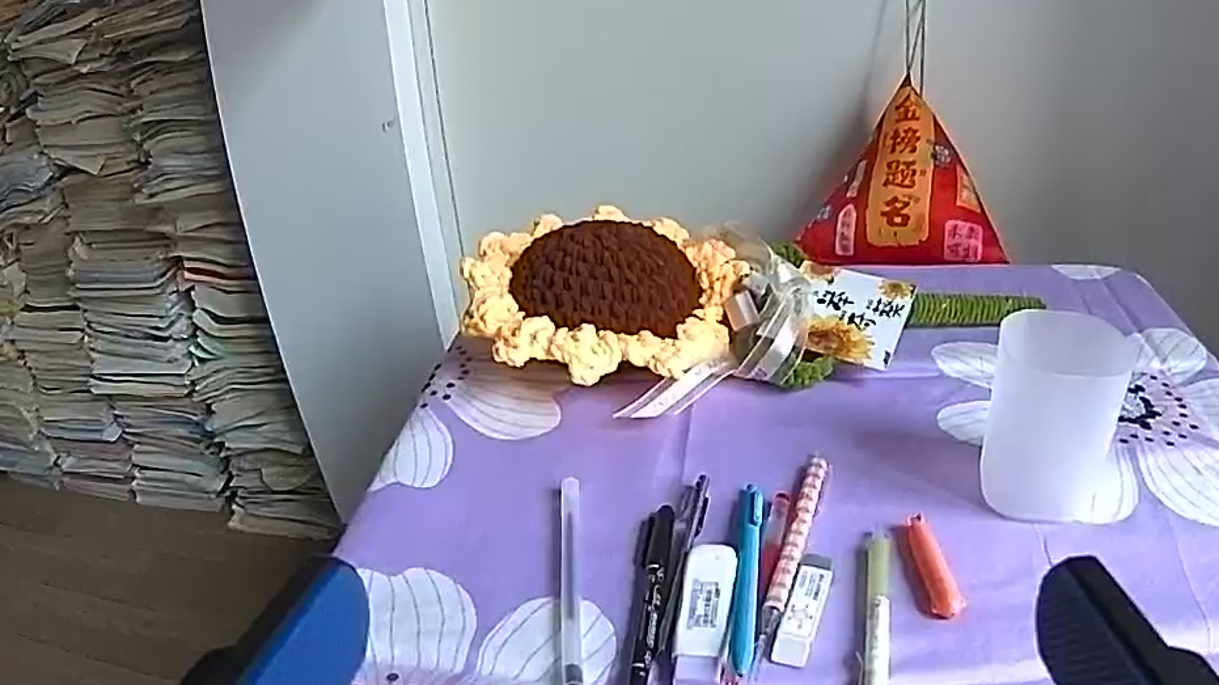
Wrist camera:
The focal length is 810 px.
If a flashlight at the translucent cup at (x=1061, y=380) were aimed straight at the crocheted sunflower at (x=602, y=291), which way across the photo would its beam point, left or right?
left
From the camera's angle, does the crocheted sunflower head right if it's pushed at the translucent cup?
yes
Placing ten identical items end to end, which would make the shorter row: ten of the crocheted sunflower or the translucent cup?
the translucent cup
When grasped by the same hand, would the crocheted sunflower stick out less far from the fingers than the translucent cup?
no
